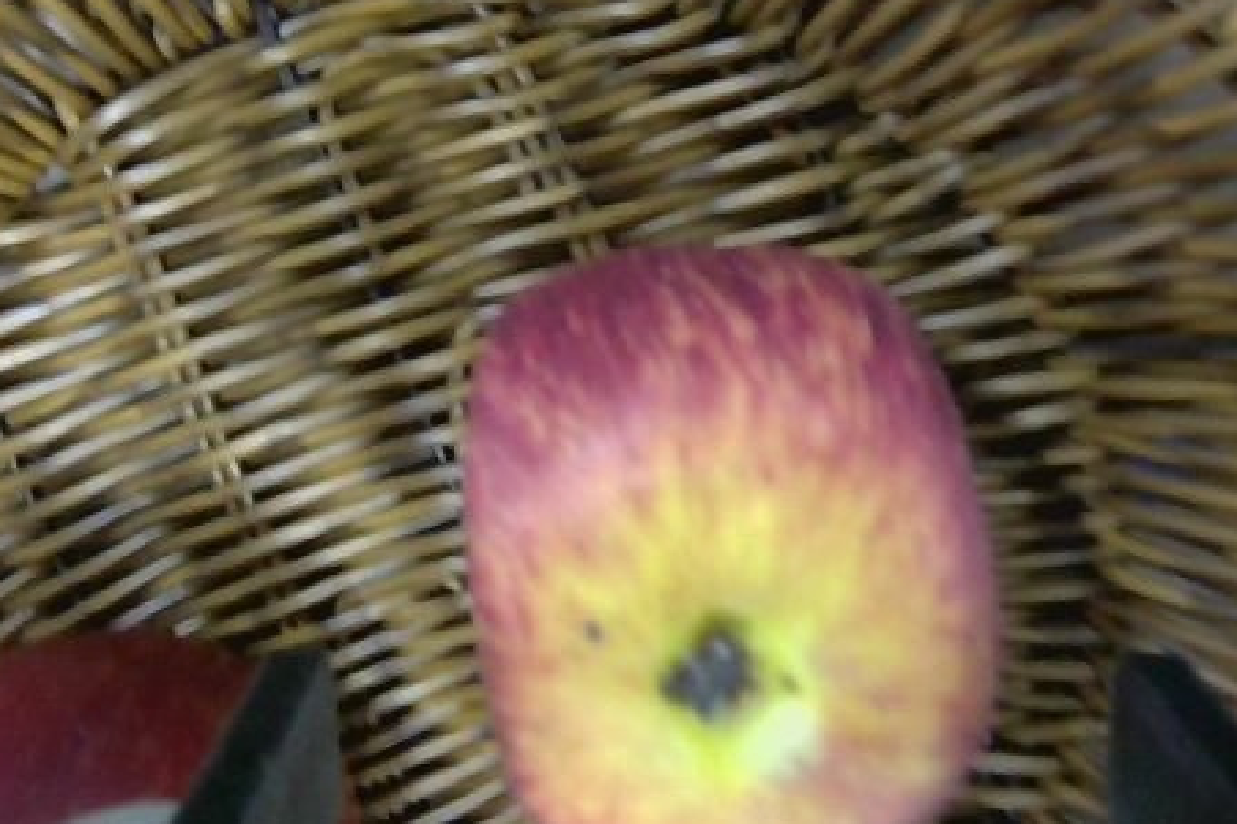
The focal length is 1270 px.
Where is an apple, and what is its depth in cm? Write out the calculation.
Location: (732, 573)
Endpoints: (474, 603), (986, 525)
Apparent size = √((986 - 474)² + (603 - 525)²) = 518 px
Actual size ≈ 5.4 cm
Depth = focal length · actual size / apparent size = 1270 · 5.4 / 518 = 13.2 cm
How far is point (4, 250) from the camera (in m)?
0.185
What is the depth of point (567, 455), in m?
0.130
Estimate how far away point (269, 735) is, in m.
0.125
